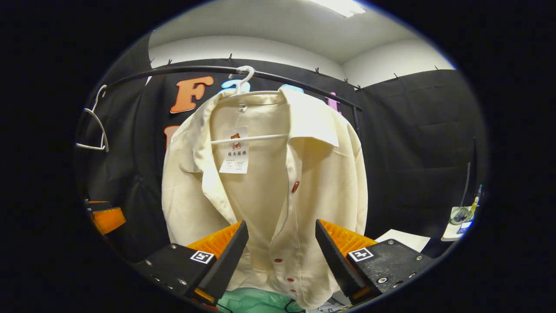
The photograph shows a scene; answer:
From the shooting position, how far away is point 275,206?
23.9 cm

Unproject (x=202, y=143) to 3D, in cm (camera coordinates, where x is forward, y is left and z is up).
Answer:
(22.3, 13.9, 3.4)

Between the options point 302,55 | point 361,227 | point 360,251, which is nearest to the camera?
point 360,251

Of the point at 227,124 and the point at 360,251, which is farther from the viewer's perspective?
the point at 227,124

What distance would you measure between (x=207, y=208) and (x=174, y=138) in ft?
0.63

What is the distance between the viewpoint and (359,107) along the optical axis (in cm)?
46.4

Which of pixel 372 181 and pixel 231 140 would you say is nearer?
pixel 231 140

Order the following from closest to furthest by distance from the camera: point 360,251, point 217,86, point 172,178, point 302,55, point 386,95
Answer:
point 360,251 < point 172,178 < point 217,86 < point 386,95 < point 302,55

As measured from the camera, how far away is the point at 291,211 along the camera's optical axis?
6.14 inches

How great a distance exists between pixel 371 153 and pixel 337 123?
1.29 metres

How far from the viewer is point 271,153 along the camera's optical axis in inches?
9.55

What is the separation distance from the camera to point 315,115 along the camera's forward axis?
18.1 centimetres

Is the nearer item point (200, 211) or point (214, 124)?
point (200, 211)

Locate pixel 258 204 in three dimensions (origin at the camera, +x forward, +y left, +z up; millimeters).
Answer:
(242, 38, -93)

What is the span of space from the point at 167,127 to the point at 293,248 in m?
0.96

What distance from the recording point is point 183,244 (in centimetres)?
17.6

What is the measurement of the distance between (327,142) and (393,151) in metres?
1.27

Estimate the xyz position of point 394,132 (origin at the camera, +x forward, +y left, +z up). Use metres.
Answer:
(0.953, -1.097, 0.294)

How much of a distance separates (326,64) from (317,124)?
2748 mm

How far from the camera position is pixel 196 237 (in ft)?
0.64

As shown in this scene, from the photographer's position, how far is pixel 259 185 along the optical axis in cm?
24.2

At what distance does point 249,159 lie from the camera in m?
0.24

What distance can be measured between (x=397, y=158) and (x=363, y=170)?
46.80 inches
